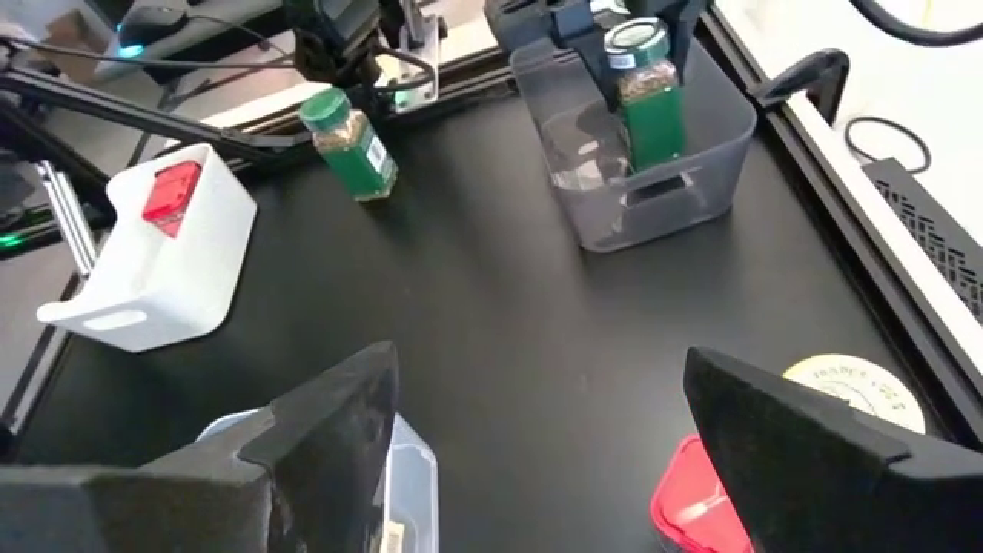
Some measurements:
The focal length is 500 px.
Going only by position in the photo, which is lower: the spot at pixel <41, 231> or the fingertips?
The fingertips are lower in the photo.

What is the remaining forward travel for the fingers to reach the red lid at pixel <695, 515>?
I'd say 6.4 centimeters.

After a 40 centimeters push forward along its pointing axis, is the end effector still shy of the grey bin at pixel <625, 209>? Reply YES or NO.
NO

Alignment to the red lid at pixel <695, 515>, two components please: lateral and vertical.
Shift 7.2 centimeters right and 11.0 centimeters down.

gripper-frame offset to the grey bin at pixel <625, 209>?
It's 8.0 centimeters right, 2.2 centimeters down and 25.5 centimeters forward in the gripper's frame.

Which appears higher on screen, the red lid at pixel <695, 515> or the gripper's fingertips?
In the frame, the gripper's fingertips appear higher than the red lid at pixel <695, 515>.

